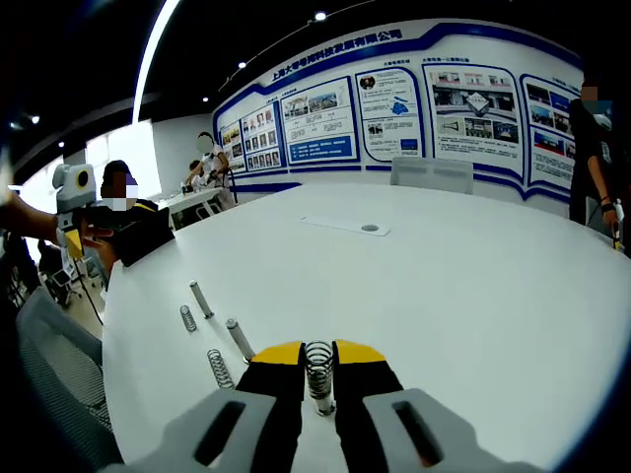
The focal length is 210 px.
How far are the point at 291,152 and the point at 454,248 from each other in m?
2.86

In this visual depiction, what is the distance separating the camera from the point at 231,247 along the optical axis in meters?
0.47

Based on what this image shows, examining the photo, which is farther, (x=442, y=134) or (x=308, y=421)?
(x=442, y=134)

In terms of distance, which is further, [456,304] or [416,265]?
[416,265]

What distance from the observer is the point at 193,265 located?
0.41 meters

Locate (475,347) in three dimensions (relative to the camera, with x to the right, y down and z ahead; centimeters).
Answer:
(16.5, 10.9, 15.2)

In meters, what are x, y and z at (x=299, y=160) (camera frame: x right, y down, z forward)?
(-0.276, -1.179, 2.752)

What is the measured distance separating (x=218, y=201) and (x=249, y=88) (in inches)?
87.98

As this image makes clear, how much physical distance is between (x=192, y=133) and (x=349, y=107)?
383.6cm

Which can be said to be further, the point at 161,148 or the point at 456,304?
the point at 161,148

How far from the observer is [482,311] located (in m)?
0.19

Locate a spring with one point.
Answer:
(317, 368)

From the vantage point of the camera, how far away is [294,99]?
2342 millimetres

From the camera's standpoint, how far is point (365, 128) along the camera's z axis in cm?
197.8

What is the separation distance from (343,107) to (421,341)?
247.4cm

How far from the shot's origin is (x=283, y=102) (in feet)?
8.13

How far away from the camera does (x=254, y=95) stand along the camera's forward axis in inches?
108.01

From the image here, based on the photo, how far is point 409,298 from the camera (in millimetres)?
247
